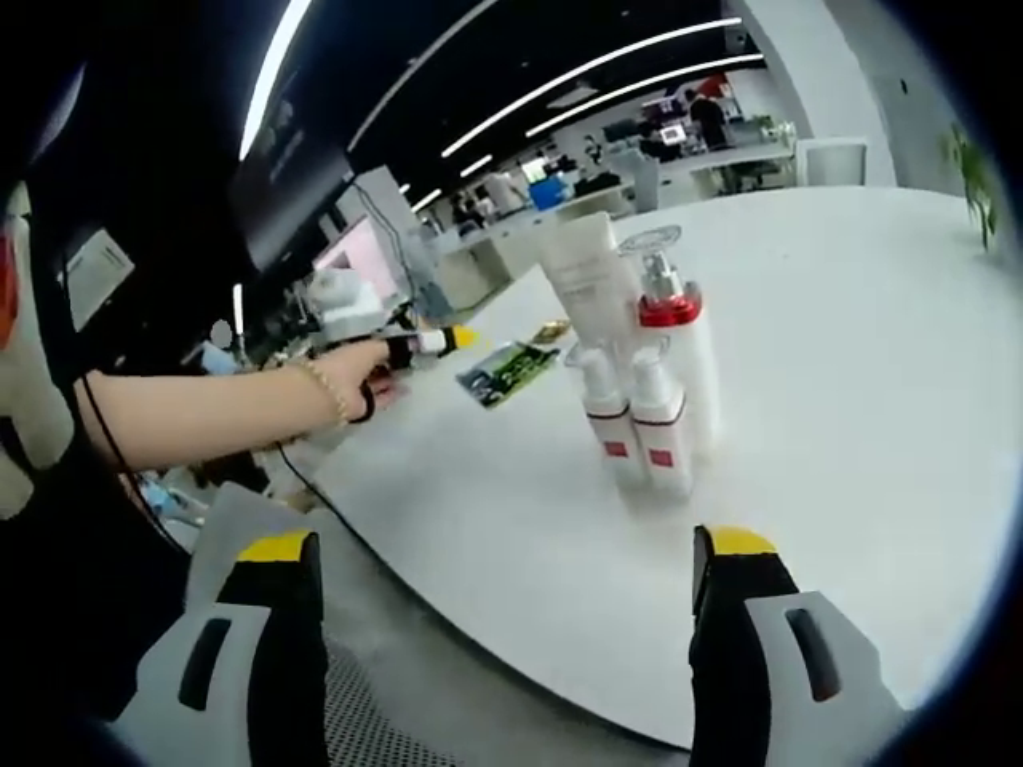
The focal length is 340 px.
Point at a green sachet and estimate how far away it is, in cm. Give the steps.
Pixel: (509, 373)
Edges: (471, 394), (546, 346)
Size in the image = sqrt((546 - 471)^2 + (394 - 346)^2) = 89 px
Physical size: about 13.6 cm
Distance = focal length * physical size / size in the image = 340 * 13.6 / 89 = 52.0 cm
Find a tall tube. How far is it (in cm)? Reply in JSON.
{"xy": [584, 280], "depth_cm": 20.5}
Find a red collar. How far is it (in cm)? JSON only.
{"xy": [670, 307], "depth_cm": 17.1}
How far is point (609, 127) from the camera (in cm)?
395.9
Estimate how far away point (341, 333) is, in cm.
29.1
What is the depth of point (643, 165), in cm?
171.6
